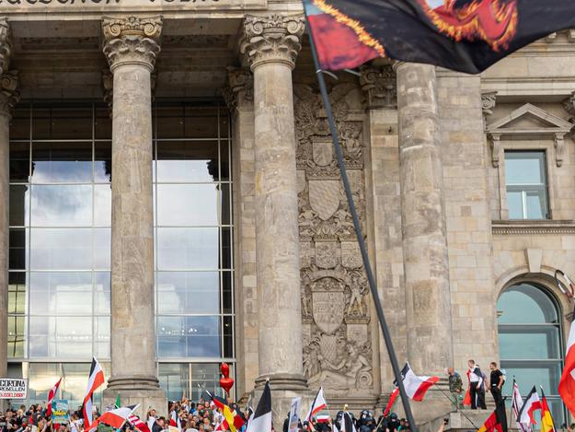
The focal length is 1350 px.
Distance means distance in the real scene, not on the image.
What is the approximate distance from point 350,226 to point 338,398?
4.65 metres

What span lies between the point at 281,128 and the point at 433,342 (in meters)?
6.37

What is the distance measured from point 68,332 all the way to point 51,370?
1229 millimetres

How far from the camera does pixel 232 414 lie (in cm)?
2830

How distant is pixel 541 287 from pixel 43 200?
47.6ft

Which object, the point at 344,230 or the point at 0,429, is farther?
the point at 344,230

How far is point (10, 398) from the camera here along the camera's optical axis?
3449 cm

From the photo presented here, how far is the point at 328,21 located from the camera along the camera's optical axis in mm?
9915

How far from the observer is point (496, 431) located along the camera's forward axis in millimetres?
27733

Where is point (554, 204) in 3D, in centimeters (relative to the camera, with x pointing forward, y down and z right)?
(4042, -31, 745)

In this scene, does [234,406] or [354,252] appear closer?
[234,406]

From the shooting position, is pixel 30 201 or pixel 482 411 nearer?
pixel 482 411

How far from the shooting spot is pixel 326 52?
978cm

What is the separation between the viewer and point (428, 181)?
34.4 metres

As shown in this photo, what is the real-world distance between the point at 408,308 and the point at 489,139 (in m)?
7.82

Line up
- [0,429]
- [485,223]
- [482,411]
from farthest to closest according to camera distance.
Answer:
[485,223] > [482,411] > [0,429]

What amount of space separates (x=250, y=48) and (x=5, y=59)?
20.5ft

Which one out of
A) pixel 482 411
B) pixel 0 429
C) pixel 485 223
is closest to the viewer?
pixel 0 429

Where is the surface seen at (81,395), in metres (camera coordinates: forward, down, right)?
(37.64, 5.05, -5.74)

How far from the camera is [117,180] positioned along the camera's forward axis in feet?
109

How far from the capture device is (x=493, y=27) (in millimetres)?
10044

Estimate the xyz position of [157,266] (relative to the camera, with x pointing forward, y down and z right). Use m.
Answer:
(39.08, 1.46, -3.73)

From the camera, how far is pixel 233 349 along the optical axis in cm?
3843
